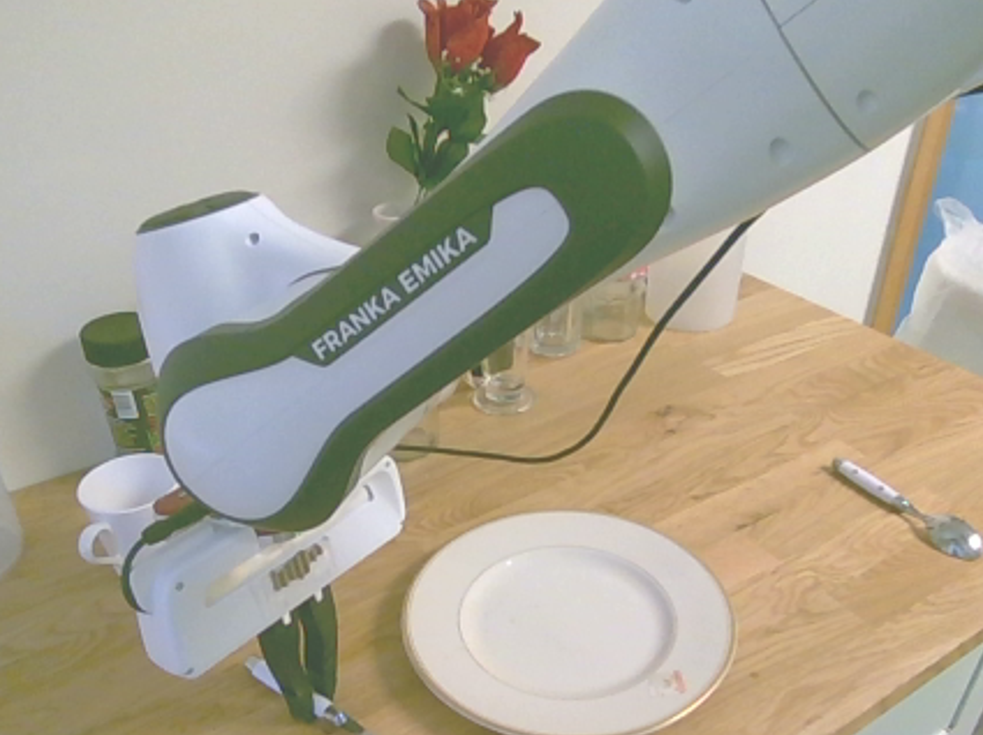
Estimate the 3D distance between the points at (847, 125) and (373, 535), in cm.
40.7
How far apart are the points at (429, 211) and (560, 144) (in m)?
0.053
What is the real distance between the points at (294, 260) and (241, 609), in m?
0.216
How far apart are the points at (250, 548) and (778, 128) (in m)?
0.372
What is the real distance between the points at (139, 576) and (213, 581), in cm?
4.3
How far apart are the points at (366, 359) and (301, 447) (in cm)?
5.0
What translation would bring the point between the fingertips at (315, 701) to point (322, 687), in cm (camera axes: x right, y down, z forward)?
0.6, -1.1, -0.4
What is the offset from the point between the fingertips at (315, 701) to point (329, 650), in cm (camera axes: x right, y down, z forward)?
1.3, -4.0, -1.8
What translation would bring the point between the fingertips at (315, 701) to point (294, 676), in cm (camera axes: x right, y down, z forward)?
-0.7, -2.6, -3.9
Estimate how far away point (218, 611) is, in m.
0.538
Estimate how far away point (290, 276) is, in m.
0.462
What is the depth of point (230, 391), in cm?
37.2
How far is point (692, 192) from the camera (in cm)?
31.8
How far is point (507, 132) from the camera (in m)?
0.314
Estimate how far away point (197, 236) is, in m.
0.452
